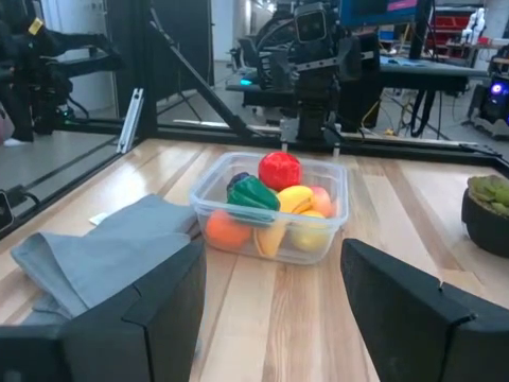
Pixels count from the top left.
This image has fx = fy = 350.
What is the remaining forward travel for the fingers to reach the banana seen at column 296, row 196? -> 27.0 cm
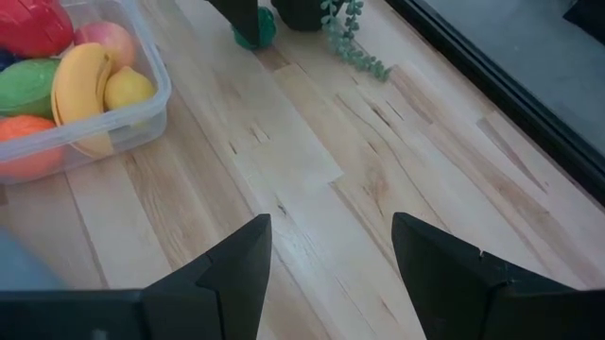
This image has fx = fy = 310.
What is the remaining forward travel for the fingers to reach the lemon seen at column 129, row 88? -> 17.8 cm
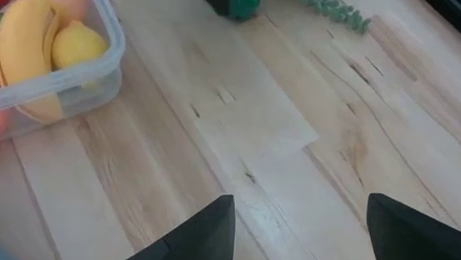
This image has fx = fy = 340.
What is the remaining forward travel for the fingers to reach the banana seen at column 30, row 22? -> 16.4 cm
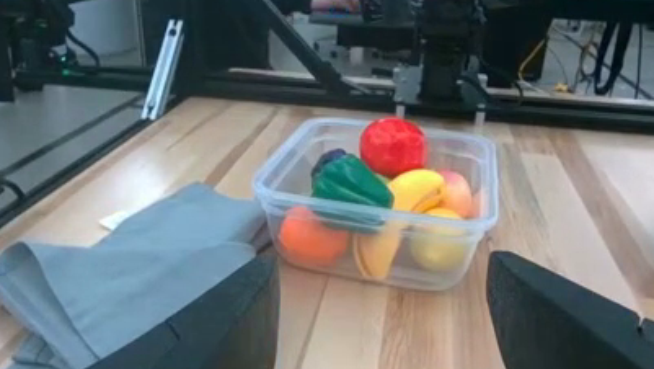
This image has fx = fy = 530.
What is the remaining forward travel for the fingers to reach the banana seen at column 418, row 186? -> 27.0 cm
